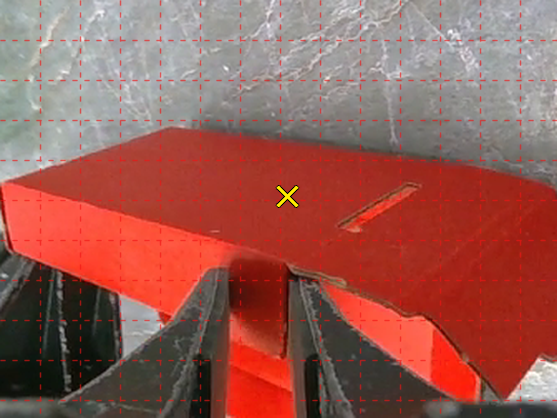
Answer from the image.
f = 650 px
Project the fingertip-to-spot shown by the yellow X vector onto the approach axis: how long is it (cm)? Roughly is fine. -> 3 cm
